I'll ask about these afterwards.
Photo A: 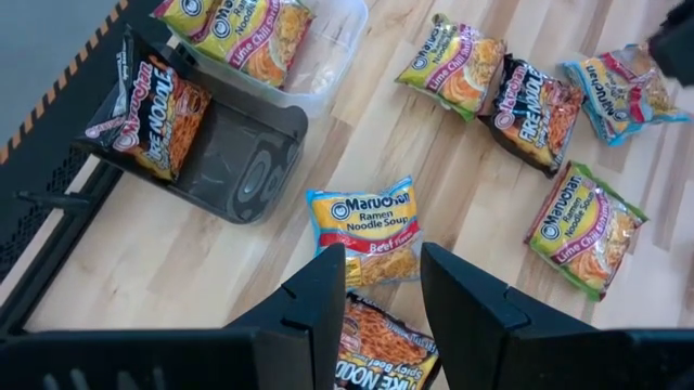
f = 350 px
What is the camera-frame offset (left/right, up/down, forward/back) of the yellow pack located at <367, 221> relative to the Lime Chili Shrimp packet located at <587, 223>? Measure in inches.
Left 10.4 in, up 0.2 in and back 1.1 in.
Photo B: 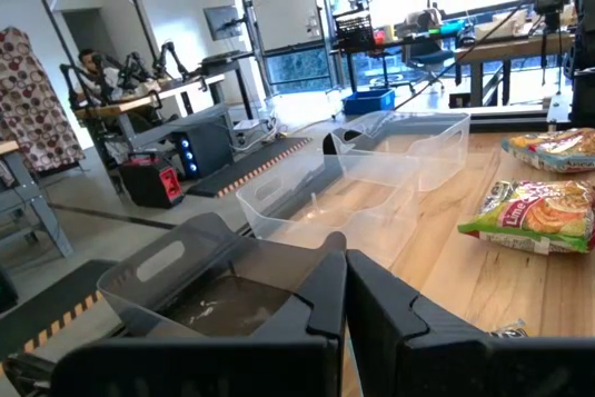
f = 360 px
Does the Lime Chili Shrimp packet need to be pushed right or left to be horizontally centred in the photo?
Left.
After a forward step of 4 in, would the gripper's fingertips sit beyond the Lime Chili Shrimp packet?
No.
